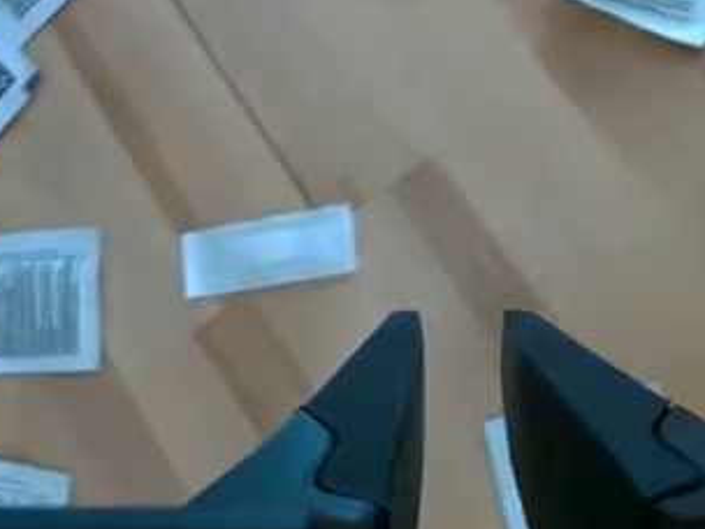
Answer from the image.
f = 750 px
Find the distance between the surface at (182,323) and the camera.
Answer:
0.262 meters from the camera.
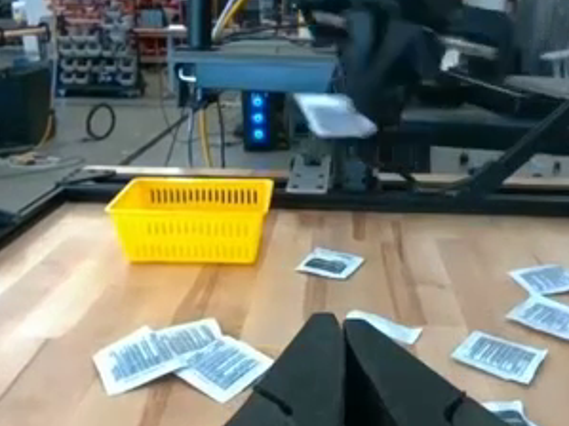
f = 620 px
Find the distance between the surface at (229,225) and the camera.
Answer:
0.558 meters from the camera.
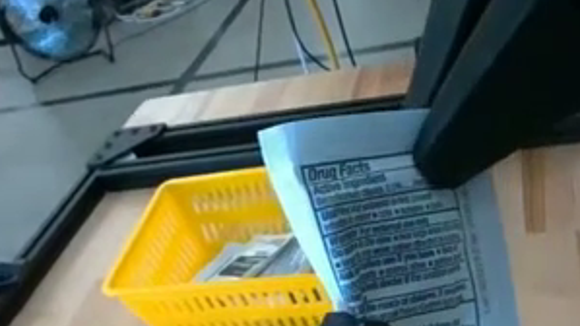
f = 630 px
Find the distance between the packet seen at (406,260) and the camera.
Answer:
0.107 meters from the camera.
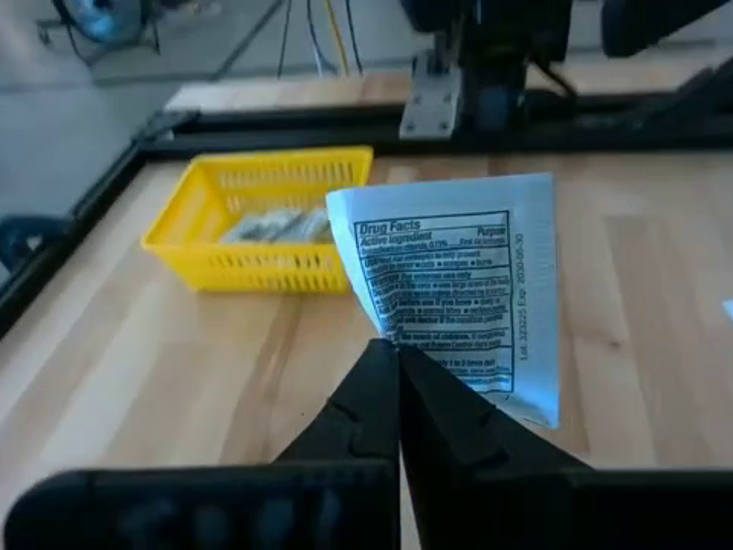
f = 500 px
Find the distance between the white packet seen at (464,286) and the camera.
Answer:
0.109 meters from the camera.
